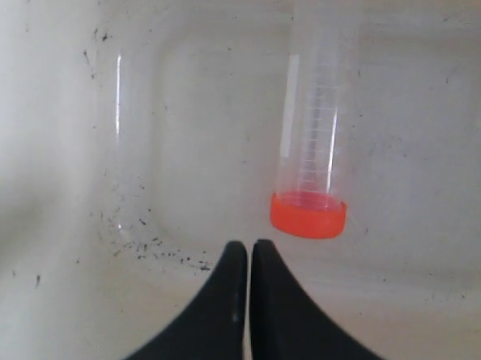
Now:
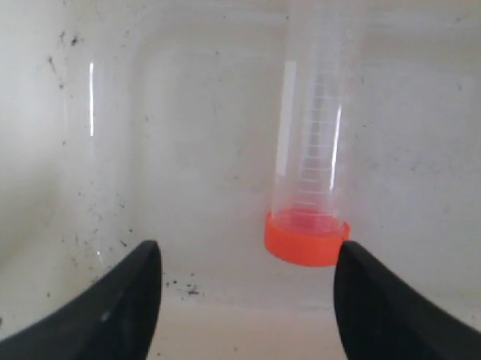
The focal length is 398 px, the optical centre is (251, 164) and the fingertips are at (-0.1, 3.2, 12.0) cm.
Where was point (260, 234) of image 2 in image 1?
[266, 211]
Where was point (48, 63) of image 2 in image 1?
[83, 56]
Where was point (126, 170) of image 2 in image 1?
[147, 154]
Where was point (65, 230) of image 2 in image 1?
[92, 208]
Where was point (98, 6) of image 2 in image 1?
[127, 7]
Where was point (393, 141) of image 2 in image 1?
[387, 129]
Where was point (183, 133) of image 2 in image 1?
[198, 121]
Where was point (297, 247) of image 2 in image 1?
[298, 218]
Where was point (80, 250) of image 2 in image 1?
[104, 226]
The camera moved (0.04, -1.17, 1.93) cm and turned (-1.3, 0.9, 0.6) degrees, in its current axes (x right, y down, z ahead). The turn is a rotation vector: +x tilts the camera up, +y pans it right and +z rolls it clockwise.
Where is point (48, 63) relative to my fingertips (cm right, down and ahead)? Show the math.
In image 1: (83, 56)
Lens distortion: small
Corrected for the turn = (83, 56) rotated by (1.3, -0.9, -0.6) degrees = (73, 47)
Parallax in x = 73 − 48 = 25 px
Pixels from centre = 73 − 251 = -178 px
Depth = (focal length × move right − pixels from centre × move ahead) / parallax = (398 × 0.04 − (-178) × 1.93) / 25 = (15.92 − (-343.54)) / 25 = 359.46 / 25 = 14.4 cm
Right of the camera = (x − centre x) × depth / focal length = (48 − 251) × 14.4 / 398 = -7.3 cm
Down from the camera = (y − centre y) × depth / focal length = (63 − 164) × 14.4 / 398 = -3.7 cm
From the fingertips = (right, down, depth) − fingertips = (-7.3, -3.7, 14.4) − (-0.1, 3.2, 12.0) = (-7.2, -6.9, 2.4) cm
Would closing now pinch that exact spot? no
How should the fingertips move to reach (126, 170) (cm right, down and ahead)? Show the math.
In image 1: (147, 154)
Lens distortion: small
Corrected for the turn = (147, 154) rotated by (1.3, -0.9, -0.6) degrees = (140, 146)
Parallax in y = 146 − 170 = -24 px
Pixels from centre = 146 − 164 = -18 px
Depth = (focal length × move down − pixels from centre × move ahead) / parallax = (398 × (-1.17) − (-18) × 1.93) / (-24) = (-465.66 − (-34.74)) / (-24) = -430.92 / (-24) = 18.0 cm
Right of the camera = (x − centre x) × depth / focal length = (126 − 251) × 18.0 / 398 = -5.7 cm
Down from the camera = (y − centre y) × depth / focal length = (170 − 164) × 18.0 / 398 = 0.3 cm
From the fingertips = (right, down, depth) − fingertips = (-5.7, 0.3, 18.0) − (-0.1, 3.2, 12.0) = (-5.6, -2.9, 6.0) cm
Would closing now pinch that exact spot? no
